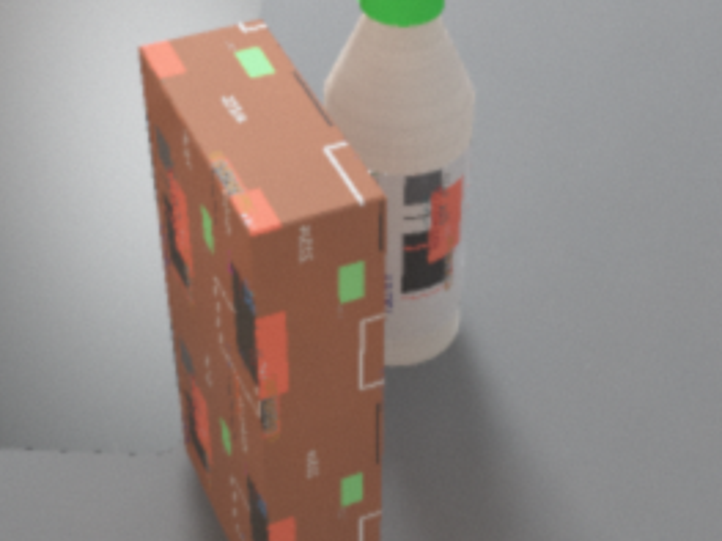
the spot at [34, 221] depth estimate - 685 mm.
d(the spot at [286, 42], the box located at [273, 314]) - 389 mm.
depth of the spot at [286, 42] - 790 mm.
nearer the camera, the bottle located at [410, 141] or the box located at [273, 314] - The box.
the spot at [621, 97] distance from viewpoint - 757 mm.
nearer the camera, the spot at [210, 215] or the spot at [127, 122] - The spot at [210, 215].
